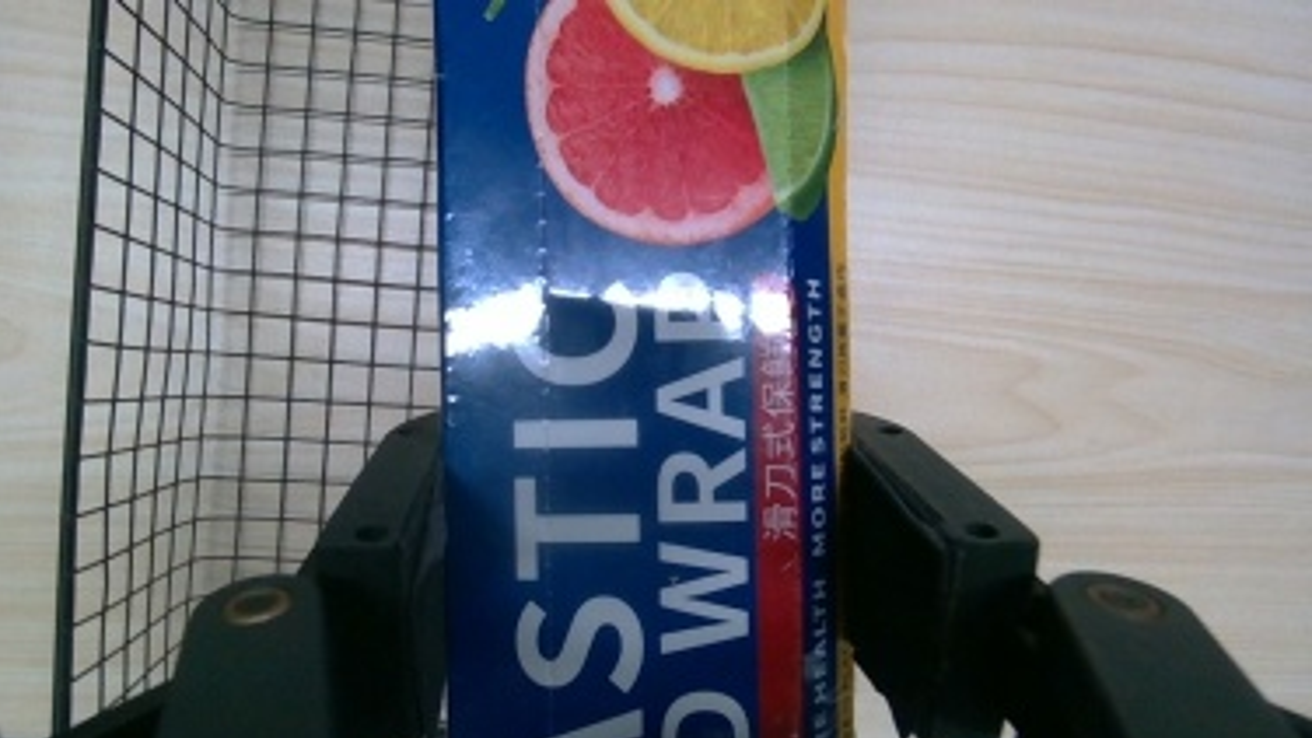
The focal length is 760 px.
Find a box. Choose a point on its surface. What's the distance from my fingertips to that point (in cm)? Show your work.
Where the fingertips would meet: at (635, 470), depth ≈ 11.4 cm
Box: at (638, 138), depth ≈ 8.4 cm
Forward = object depth - fingertip depth = 8.4 - 11.4 = -3.0 cm
Right of the fingertips ≈ -0.2 cm
Down from the fingertips ≈ -3.9 cm
Total distance = sqrt(forward^2 + right^2 + down^2) = sqrt((-3.0)^2 + (-0.2)^2 + (-3.9)^2) = 4.9 cm
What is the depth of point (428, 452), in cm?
8.9
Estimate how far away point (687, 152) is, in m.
0.08
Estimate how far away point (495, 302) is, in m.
0.09
